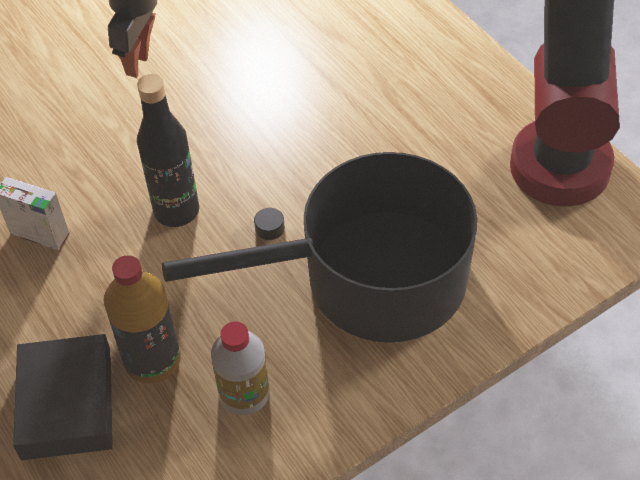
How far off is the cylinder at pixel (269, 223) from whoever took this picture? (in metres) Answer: That's 1.48 meters.
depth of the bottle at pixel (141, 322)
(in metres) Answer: 1.27 meters, roughly.
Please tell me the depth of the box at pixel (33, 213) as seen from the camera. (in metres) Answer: The camera is 1.44 meters from the box at pixel (33, 213).
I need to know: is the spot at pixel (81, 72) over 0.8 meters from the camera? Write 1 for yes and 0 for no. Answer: 1
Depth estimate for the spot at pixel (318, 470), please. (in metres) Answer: 1.30 meters, roughly.
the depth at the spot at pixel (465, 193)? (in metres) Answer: Looks like 1.38 meters.
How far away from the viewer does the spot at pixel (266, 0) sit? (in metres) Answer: It's 1.75 meters away.
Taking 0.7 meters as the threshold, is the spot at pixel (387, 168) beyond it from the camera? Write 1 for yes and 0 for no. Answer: 1
